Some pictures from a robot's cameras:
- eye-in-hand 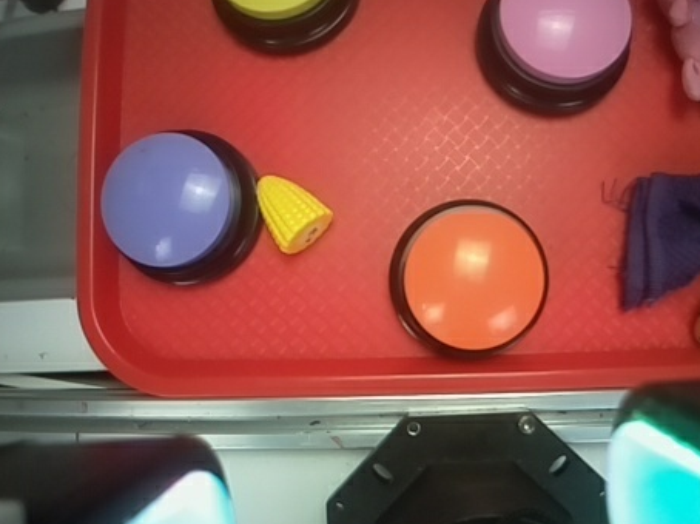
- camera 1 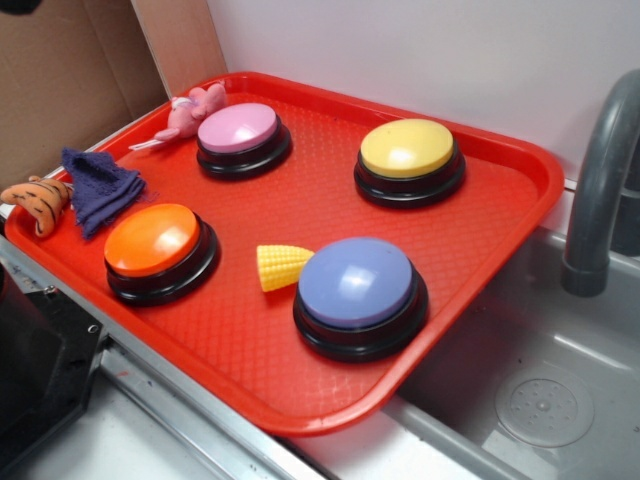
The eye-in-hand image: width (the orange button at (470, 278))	0.081 m
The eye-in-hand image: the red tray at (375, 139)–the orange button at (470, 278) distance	0.103 m
